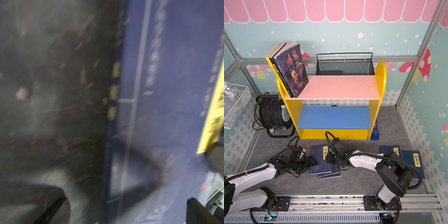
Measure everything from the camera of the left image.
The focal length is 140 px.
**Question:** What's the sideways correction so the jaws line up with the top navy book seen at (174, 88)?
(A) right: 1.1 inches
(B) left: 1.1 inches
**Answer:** A

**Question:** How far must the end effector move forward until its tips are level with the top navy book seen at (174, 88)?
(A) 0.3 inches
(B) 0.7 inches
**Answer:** B

